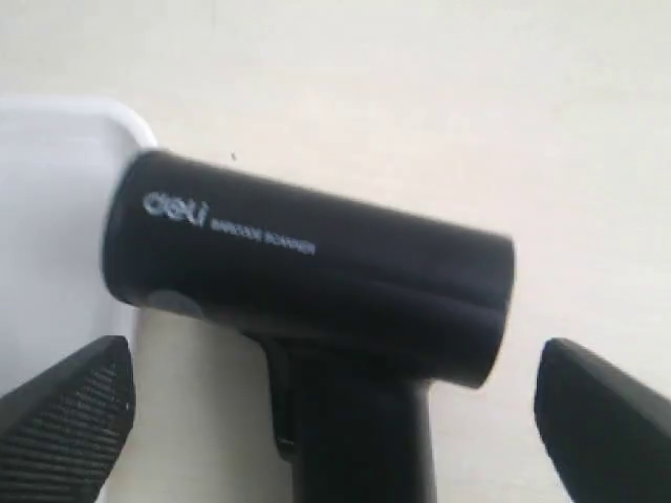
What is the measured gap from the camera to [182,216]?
0.423 feet

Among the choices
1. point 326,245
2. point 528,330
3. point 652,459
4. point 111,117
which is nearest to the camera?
point 652,459

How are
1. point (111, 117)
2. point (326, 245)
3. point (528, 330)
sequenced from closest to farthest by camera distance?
point (326, 245)
point (528, 330)
point (111, 117)

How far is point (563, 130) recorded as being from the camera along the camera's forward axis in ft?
0.619

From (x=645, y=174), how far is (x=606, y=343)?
0.200 ft

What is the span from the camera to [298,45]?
206 millimetres

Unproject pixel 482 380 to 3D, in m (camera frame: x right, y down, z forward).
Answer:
(0.037, 0.037, 0.129)

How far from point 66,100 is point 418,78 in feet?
0.459

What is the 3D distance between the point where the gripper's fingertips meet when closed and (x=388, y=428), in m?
0.026

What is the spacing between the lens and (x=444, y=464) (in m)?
0.167

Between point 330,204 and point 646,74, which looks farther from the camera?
point 646,74

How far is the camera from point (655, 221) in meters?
0.179

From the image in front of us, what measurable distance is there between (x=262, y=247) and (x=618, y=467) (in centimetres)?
8.3

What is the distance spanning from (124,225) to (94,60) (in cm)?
11.6

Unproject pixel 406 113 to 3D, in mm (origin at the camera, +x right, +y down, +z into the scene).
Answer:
(27, -44, 196)

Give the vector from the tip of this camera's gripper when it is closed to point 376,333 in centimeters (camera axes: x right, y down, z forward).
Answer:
(0.9, -0.9, 0.6)

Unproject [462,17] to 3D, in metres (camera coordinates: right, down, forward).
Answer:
(0.050, -0.083, 0.201)

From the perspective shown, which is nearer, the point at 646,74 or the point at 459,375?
the point at 459,375

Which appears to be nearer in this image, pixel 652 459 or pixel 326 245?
pixel 652 459

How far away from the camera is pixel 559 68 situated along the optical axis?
19.4cm

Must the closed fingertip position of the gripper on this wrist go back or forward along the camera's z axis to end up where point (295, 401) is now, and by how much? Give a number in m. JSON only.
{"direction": "forward", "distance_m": 0.022}

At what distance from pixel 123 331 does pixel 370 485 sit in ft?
0.331

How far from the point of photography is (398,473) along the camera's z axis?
0.132 m

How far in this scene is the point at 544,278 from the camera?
178 millimetres

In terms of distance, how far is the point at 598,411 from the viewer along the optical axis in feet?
0.282

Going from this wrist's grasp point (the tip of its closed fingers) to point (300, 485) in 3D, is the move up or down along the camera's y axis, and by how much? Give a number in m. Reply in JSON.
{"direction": "down", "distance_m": 0.034}

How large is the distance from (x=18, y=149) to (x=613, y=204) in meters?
0.222
